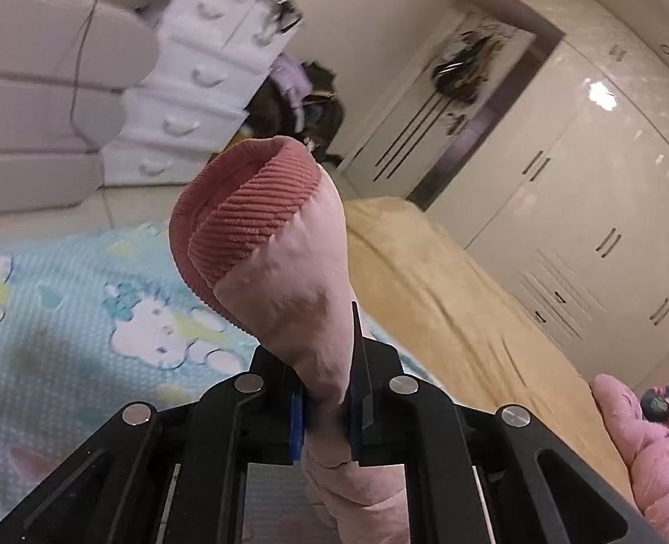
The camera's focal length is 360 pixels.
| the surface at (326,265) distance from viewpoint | 7.1 cm |
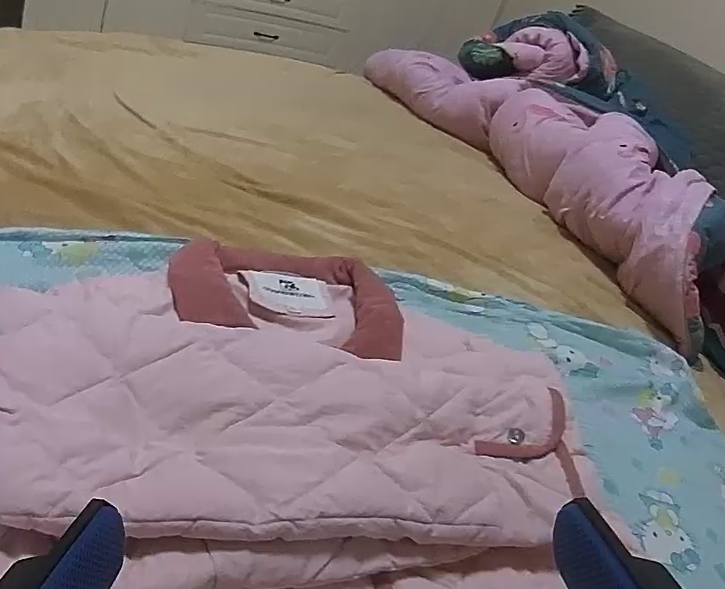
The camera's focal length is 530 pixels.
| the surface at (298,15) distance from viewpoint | 233.1 cm |
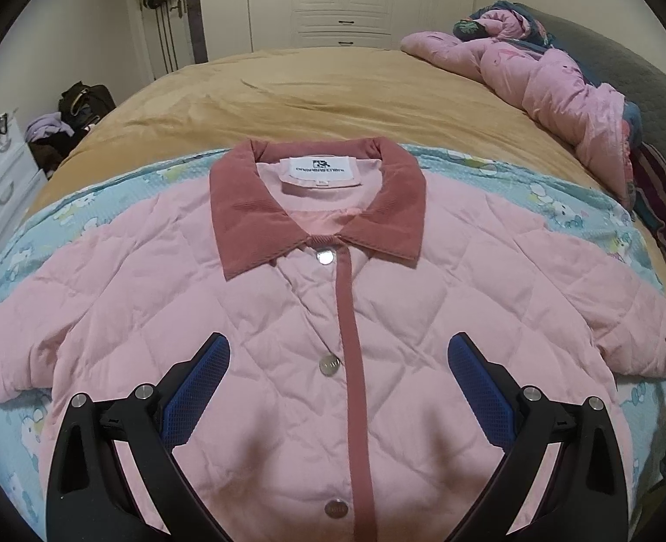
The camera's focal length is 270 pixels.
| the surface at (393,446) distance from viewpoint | 13.8 cm |
